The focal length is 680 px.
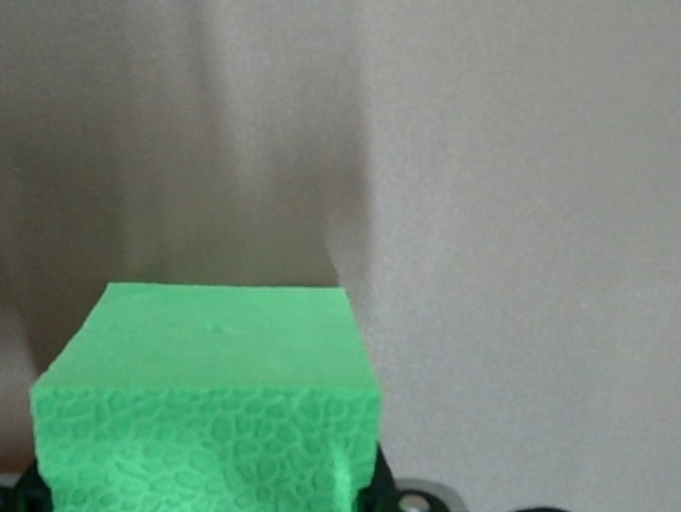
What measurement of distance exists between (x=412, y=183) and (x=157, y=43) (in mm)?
70

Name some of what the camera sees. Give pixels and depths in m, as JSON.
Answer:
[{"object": "green block", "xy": [208, 463], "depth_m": 0.120}]

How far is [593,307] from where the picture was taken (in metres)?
0.195

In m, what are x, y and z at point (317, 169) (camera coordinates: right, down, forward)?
(-0.006, -0.021, 0.165)

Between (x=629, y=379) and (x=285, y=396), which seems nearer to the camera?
(x=285, y=396)

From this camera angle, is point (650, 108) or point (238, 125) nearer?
point (238, 125)

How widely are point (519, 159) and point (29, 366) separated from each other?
0.439 ft

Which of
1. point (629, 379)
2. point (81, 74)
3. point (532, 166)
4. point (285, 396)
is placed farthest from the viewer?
point (629, 379)

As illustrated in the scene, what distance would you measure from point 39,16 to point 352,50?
71 millimetres

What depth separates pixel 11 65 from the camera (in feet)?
0.464

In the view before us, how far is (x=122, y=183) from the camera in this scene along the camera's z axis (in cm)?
15.6

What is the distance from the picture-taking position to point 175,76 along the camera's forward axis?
15.0 centimetres

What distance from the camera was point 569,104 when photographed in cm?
17.5

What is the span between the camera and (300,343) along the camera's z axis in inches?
5.47

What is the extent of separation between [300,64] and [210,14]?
2.3 centimetres

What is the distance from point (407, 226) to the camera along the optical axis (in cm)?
17.5

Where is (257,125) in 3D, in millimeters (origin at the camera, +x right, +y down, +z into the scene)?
(-20, -31, 158)

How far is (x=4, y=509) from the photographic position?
0.110 meters
